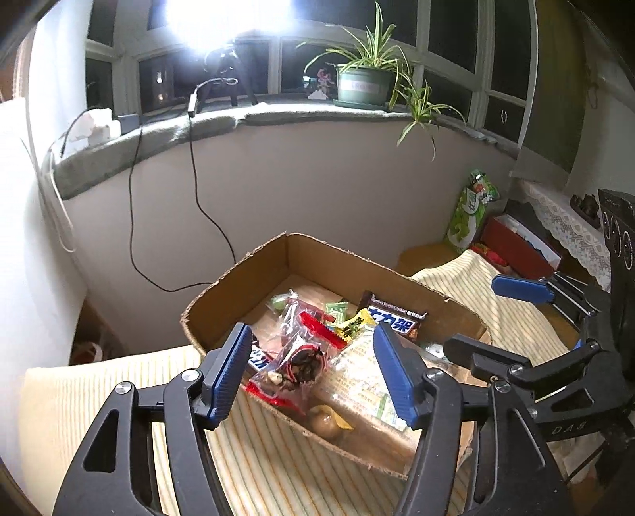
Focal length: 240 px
Query: how far away is pixel (466, 101) from pixel (363, 433)
Answer in inches.
Result: Best guess: 82.2 inches.
Query: Please report the distance between the lens and pixel (363, 433). Answer in inches.
Result: Roughly 6.0 inches.
Query: What's the depth of pixel (438, 150) in this frame (inches)?
Result: Looks like 22.5 inches.
Query: From the camera, how far is pixel (466, 101) (inches)?
Result: About 50.2 inches from the camera.
Query: Now determine: pixel (406, 386) or pixel (239, 181), which is farther from the camera?
Result: That would be pixel (239, 181).
Query: If I drew a straight line from pixel (239, 181) to pixel (186, 158), how long would it be (inches)?
Result: Around 4.7 inches, point to point.
